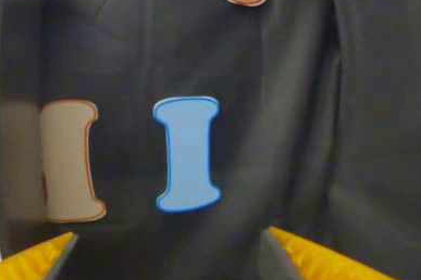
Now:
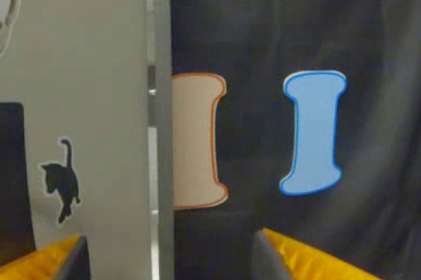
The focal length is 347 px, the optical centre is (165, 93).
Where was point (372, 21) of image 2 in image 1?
[251, 47]
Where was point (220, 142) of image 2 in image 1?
[95, 163]
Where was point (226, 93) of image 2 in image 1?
[98, 119]
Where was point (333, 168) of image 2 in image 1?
[210, 187]
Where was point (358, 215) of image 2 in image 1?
[242, 231]
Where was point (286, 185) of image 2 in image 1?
[163, 202]
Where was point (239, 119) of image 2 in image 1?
[114, 142]
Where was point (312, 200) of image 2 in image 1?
[192, 216]
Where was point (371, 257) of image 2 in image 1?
hidden
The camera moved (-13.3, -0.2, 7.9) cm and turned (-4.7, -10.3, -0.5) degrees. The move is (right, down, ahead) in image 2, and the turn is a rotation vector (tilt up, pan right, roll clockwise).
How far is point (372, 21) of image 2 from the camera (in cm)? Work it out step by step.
In image 1: (251, 47)
Lens distortion: too large to triangulate
Estimated depth ≈ 71.7 cm
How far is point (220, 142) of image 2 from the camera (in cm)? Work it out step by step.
In image 1: (95, 163)
Lens distortion: too large to triangulate
Estimated depth ≈ 70.4 cm
